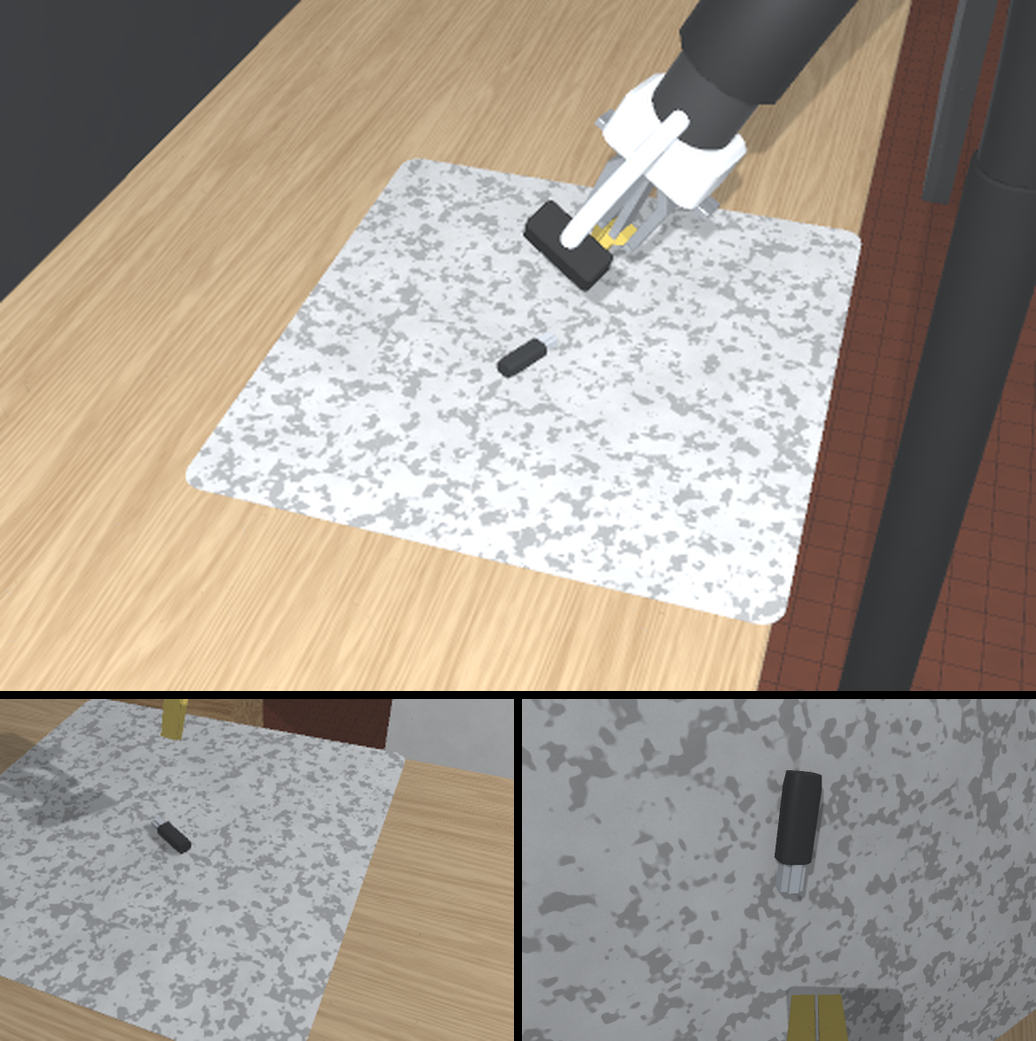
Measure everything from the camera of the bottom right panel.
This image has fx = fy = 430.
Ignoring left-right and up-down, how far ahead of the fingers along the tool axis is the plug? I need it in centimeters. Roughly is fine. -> 9
